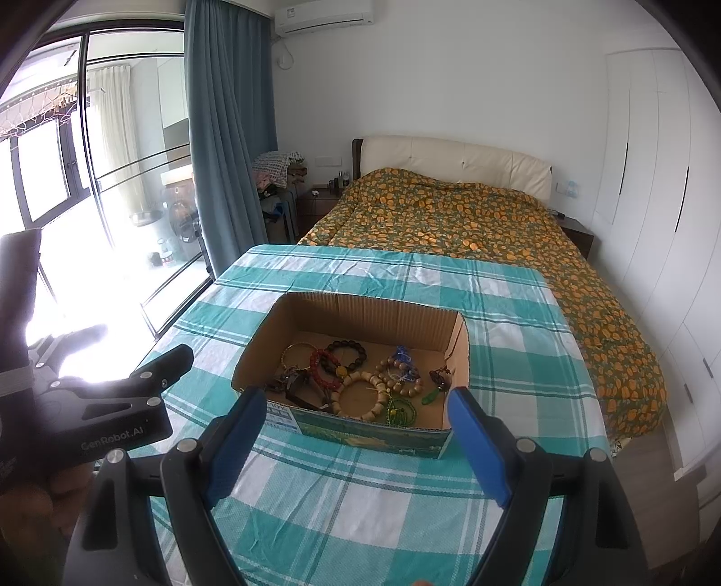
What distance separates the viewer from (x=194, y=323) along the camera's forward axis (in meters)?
0.545

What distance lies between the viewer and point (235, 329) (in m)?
0.529

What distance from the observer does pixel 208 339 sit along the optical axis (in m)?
0.505

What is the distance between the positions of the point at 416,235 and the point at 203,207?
139.4 cm

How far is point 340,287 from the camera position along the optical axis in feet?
2.051

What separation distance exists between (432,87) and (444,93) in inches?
4.60

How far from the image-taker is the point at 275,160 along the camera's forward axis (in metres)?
2.136

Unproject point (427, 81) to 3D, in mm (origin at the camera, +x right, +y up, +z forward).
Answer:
(596, 1902, 1635)

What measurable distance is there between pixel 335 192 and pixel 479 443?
2606mm

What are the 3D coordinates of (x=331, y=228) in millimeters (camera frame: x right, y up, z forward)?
(-148, 511, 1638)

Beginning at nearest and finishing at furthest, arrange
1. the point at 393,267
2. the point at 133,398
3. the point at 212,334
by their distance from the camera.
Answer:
the point at 133,398
the point at 212,334
the point at 393,267

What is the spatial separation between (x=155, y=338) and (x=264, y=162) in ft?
5.679

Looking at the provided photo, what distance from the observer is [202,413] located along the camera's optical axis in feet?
1.222

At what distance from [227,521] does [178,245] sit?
281.8cm

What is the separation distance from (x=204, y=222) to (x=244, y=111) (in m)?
1.086

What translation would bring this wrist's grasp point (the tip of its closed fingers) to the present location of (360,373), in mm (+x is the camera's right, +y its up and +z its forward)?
(7, -58, 289)

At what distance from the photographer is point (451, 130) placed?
6.115 feet

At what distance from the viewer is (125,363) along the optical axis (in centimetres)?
137.9

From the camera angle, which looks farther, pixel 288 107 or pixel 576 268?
pixel 288 107

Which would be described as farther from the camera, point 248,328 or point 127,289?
point 127,289

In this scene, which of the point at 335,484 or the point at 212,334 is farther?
the point at 212,334

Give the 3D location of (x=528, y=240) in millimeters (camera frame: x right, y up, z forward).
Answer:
(1107, 457, 1480)

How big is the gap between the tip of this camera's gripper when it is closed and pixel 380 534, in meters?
0.248

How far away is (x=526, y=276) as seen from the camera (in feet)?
2.121

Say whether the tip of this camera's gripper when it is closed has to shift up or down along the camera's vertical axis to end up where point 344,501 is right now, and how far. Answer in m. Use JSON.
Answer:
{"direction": "down", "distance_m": 0.193}

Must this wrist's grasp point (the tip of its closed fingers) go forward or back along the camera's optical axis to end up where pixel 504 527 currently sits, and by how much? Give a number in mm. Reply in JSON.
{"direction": "back", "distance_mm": 81}

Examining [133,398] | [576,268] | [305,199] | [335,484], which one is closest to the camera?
[133,398]
